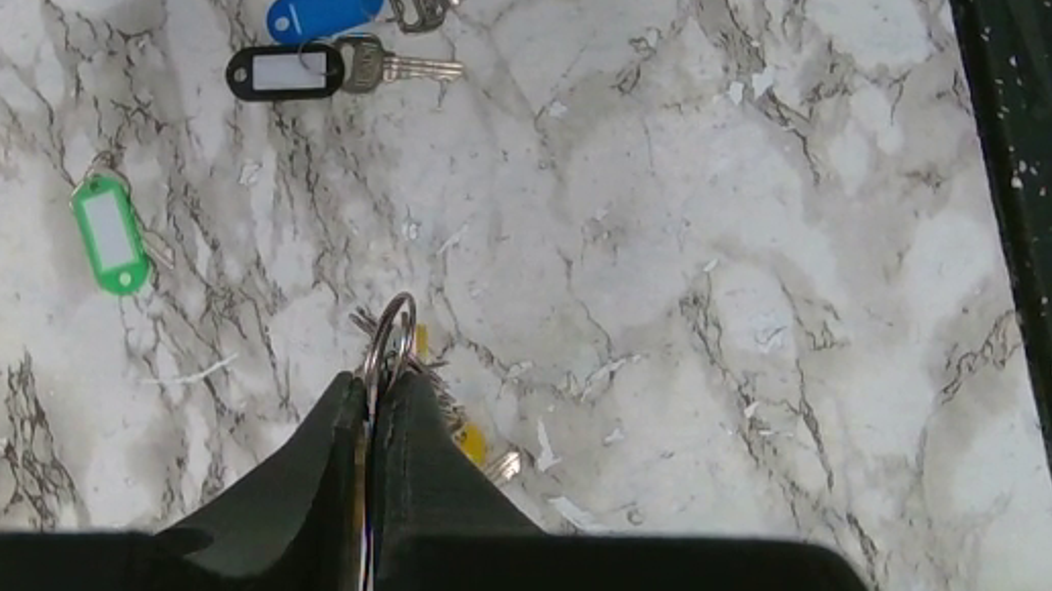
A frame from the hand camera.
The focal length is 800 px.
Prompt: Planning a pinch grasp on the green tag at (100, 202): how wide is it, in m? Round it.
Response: The green tag at (100, 202) is approximately 0.02 m in width.

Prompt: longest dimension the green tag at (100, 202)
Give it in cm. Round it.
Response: In real life, the green tag at (100, 202) is about 5 cm long.

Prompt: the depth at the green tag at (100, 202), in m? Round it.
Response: Along the camera's viewing axis, the green tag at (100, 202) is 0.32 m out.

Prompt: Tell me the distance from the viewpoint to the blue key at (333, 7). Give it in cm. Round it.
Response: The camera sees the blue key at (333, 7) at a depth of 32 cm.

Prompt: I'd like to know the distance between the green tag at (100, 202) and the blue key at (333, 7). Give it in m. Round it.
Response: The actual distance between the green tag at (100, 202) and the blue key at (333, 7) is close to 0.12 m.

